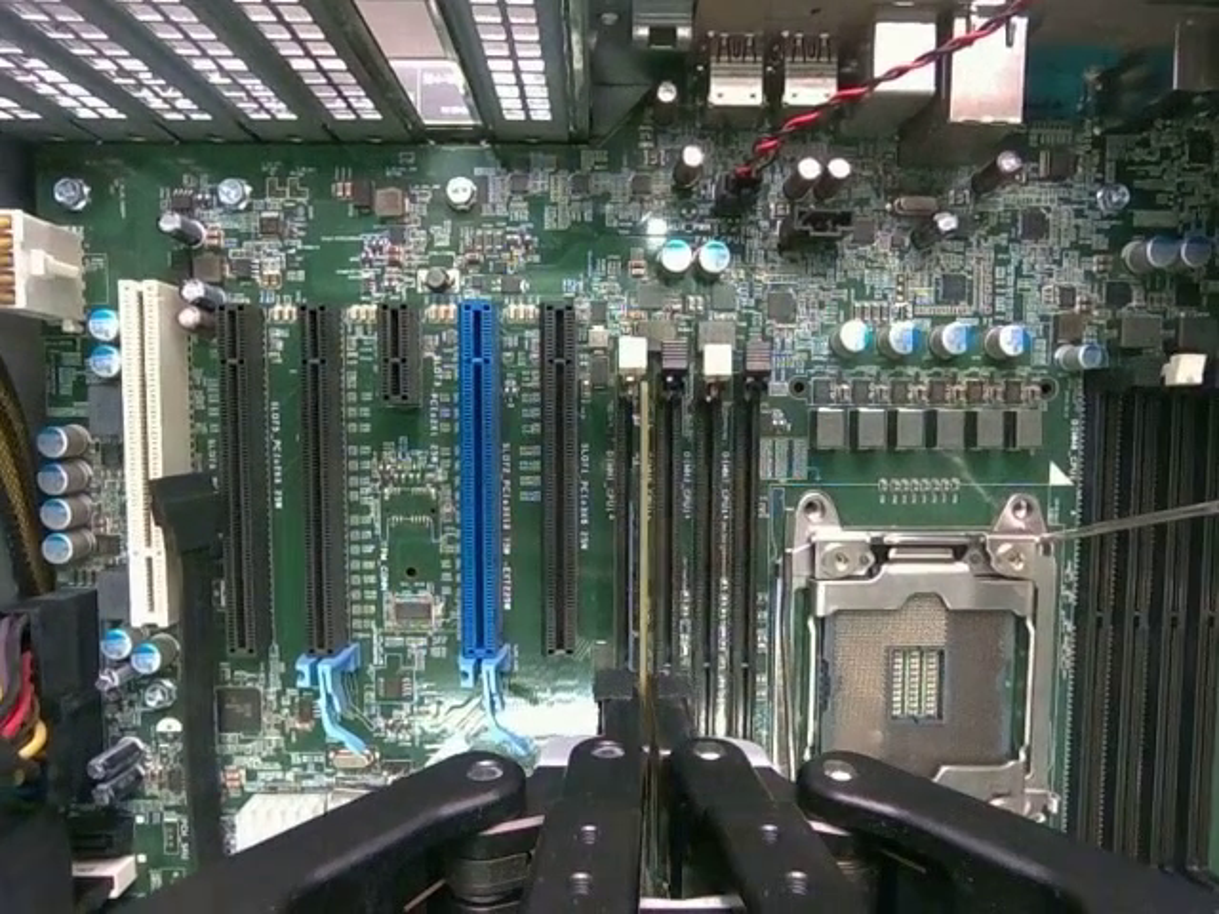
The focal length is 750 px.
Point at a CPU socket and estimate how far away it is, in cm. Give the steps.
Location: (919, 667)
Edges: (796, 652), (1055, 657)
Size in pixels = √((1055 - 796)² + (657 - 652)²) = 259 px
Real size ≈ 7.1 cm
Depth = focal length · real size / size in pixels = 750 · 7.1 / 259 = 20.6 cm
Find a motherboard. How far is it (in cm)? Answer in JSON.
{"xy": [419, 553], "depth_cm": 20.0}
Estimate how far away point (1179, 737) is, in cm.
20.3
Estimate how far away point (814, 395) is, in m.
0.198
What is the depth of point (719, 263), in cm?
18.9
